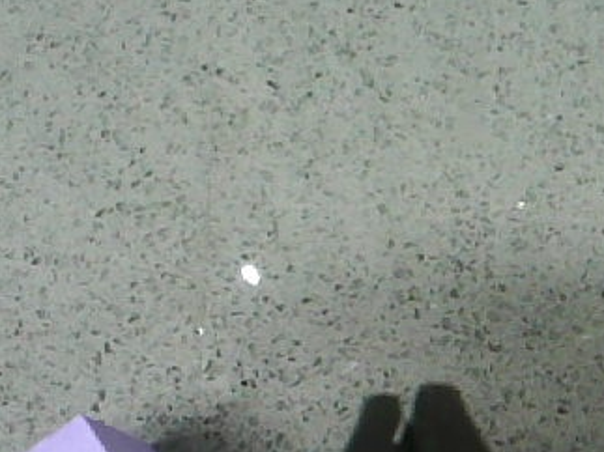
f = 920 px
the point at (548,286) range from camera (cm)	26.6
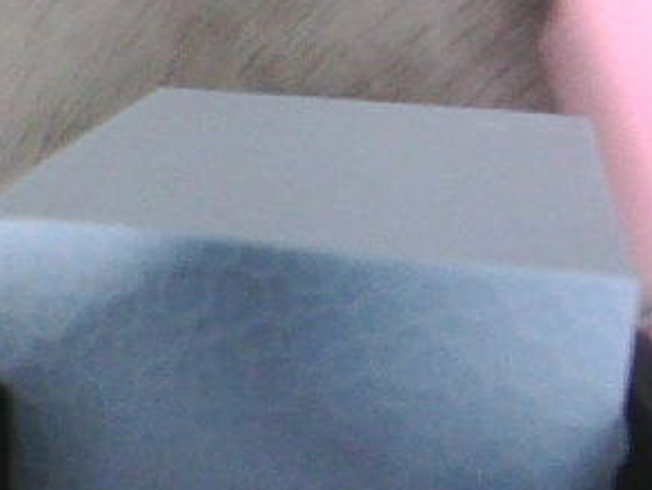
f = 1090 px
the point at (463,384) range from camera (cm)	9.3
